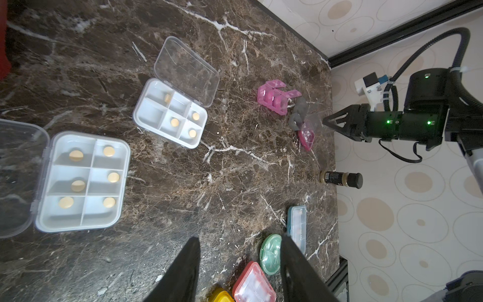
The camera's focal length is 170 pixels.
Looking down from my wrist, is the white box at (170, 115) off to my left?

yes

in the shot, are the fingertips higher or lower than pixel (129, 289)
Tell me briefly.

The fingertips are higher in the shot.

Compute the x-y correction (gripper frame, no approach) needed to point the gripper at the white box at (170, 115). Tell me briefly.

Move 99 millimeters to the left and 21 millimeters up.

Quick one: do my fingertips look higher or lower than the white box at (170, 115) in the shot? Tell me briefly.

In the shot, the fingertips appear lower than the white box at (170, 115).

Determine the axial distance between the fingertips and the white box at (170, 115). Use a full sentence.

In the gripper's forward direction, the gap from the tips to the white box at (170, 115) measures 177 millimeters.

